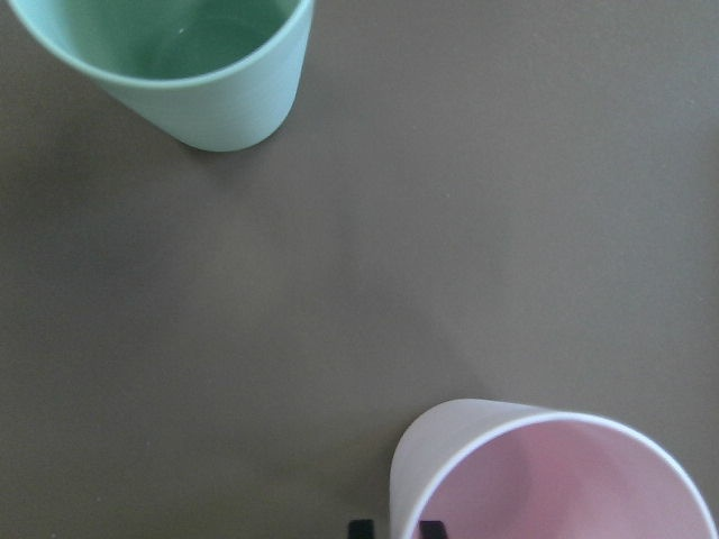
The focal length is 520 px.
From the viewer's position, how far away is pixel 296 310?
198 millimetres

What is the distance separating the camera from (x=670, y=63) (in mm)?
219

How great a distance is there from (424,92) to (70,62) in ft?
0.433

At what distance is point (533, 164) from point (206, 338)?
14.5cm

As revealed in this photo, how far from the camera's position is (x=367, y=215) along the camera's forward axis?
7.99 inches

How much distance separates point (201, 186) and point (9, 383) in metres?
0.099

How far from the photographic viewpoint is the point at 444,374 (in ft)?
0.658

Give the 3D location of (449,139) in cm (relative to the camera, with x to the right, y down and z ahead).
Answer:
(3.6, -5.3, 20.8)

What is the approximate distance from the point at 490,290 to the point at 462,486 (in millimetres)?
75

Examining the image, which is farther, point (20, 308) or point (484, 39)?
point (484, 39)

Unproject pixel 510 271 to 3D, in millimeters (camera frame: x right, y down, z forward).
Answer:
(59, -1, 206)

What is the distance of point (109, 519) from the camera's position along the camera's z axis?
0.612 ft

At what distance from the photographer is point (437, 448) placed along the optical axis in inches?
6.19

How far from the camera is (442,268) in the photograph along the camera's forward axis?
0.204 m

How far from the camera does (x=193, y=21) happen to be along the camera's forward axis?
0.198 metres

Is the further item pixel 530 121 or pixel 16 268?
pixel 530 121

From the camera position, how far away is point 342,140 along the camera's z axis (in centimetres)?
20.4

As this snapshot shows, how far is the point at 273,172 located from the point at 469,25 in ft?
0.328

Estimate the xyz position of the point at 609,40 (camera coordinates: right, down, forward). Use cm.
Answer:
(10.4, -9.7, 21.7)

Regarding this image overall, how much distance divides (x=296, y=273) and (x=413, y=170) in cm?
6.2

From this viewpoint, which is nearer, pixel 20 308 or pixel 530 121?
pixel 20 308
